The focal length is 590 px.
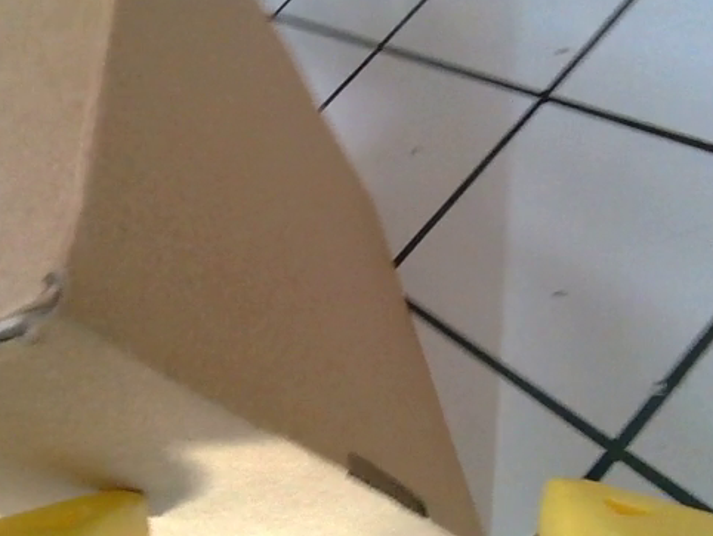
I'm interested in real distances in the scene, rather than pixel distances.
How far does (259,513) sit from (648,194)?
0.540 ft

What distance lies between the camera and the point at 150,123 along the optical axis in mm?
79

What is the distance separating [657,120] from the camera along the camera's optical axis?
0.21m

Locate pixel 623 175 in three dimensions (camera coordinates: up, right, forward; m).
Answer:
(0.032, 0.091, 0.207)

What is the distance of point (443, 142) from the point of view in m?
0.25

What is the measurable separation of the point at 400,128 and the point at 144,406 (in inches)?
8.64

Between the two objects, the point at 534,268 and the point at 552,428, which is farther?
the point at 534,268

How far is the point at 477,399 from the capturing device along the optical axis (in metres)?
0.18

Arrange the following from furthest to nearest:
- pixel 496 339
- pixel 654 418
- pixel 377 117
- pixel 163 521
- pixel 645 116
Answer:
pixel 377 117
pixel 645 116
pixel 496 339
pixel 654 418
pixel 163 521

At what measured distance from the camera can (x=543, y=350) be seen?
185 mm

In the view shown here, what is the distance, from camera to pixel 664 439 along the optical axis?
0.16 m

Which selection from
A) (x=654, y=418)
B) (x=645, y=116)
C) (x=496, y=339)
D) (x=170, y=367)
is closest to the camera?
(x=170, y=367)

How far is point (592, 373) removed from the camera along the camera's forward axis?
175 mm

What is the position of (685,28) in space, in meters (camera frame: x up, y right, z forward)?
(0.089, 0.123, 0.229)

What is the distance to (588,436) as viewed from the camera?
0.546 feet

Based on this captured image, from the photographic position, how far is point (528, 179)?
0.22 meters

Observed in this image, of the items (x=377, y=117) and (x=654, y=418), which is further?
(x=377, y=117)

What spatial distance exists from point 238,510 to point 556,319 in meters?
0.13

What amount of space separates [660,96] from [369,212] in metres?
0.11

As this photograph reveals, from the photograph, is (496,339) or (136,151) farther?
(496,339)

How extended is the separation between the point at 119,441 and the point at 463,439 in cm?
13.0

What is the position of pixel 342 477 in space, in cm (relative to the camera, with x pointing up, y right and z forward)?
(-3.5, -0.2, 9.5)

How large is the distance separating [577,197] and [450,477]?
0.357 ft
